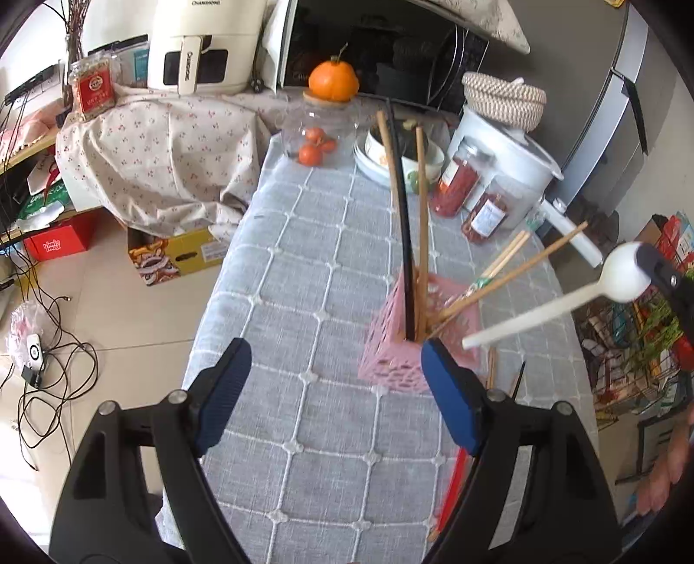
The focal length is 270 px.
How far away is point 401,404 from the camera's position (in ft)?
0.770

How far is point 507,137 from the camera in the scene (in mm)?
330

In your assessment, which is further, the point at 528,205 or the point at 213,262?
the point at 213,262

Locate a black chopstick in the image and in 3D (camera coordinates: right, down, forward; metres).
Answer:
(403,215), at (0.044, -0.037, 0.166)

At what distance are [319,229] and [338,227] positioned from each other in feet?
0.090

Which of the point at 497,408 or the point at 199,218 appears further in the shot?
the point at 199,218

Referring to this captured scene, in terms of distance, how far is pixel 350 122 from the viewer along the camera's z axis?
0.443 meters

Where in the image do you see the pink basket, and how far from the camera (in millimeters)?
[392,347], 181 millimeters

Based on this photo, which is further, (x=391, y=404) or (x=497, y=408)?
(x=391, y=404)

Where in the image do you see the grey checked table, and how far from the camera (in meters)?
(303, 269), 0.310 meters

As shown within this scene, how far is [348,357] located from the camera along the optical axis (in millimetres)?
258

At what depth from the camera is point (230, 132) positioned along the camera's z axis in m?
0.426

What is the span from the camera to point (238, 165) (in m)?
0.494

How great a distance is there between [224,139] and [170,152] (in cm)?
11.1

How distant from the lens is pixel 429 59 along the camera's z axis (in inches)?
16.18

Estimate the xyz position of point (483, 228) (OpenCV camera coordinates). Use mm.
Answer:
(245, -74, 390)

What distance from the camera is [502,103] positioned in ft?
1.058

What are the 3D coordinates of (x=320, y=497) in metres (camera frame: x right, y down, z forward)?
(-0.012, 0.190, 0.166)

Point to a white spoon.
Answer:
[564,300]

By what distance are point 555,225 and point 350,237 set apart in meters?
0.435

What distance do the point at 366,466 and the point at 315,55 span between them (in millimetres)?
592
